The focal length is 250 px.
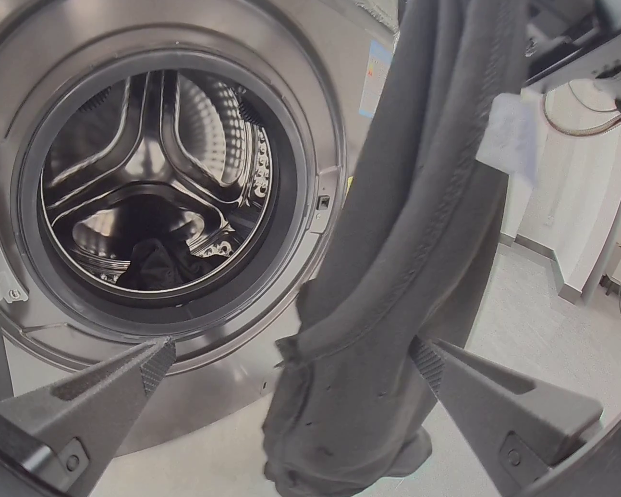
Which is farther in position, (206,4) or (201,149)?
(201,149)

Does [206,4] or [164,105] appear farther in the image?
[164,105]

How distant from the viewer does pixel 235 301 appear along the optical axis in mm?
343

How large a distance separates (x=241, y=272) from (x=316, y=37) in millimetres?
330

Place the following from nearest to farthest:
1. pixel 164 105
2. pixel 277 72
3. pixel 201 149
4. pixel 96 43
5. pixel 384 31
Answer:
pixel 96 43, pixel 277 72, pixel 384 31, pixel 164 105, pixel 201 149

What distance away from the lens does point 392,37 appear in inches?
11.55

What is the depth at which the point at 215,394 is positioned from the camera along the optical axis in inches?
15.44

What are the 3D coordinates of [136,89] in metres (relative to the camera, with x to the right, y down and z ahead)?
(-0.305, -0.274, 0.321)

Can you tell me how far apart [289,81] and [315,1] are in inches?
3.98

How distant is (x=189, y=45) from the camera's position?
0.507 feet

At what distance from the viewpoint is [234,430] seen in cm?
45.9

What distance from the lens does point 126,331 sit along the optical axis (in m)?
0.245

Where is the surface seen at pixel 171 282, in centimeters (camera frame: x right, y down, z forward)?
(-21.6, 5.9, 36.1)

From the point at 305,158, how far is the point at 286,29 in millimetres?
154

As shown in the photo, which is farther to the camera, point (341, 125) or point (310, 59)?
point (341, 125)

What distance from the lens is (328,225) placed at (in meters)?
0.392

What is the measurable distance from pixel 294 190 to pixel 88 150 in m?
0.377

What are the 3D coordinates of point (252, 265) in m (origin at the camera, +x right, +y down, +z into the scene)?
(-0.085, 0.026, 0.366)

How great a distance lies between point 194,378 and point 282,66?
1.423ft

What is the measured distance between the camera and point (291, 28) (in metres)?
0.199

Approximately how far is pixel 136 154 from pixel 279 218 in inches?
12.16

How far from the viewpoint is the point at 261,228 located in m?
0.363

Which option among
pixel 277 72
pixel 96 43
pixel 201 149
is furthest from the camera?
pixel 201 149
